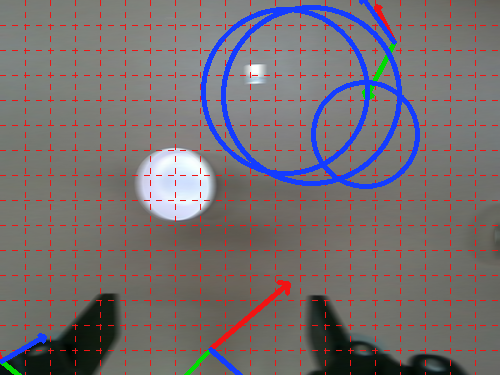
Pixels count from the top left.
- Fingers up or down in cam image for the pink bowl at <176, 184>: Up.
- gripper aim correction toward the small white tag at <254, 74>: 4.2 centimeters right, 19.9 centimeters up.
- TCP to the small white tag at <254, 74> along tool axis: 38.7 centimeters.
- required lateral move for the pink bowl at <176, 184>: Left.
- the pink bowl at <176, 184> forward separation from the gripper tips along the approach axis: 41.0 centimeters.
